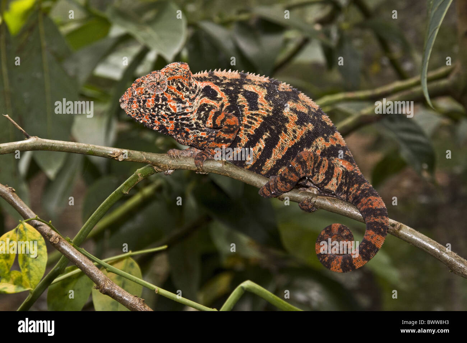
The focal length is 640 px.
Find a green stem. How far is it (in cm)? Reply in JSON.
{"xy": [86, 232], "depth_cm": 42.9}
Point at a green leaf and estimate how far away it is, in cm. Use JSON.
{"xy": [42, 88], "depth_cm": 62.1}
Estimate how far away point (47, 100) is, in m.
0.617
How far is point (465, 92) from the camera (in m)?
0.663
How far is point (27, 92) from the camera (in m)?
0.620
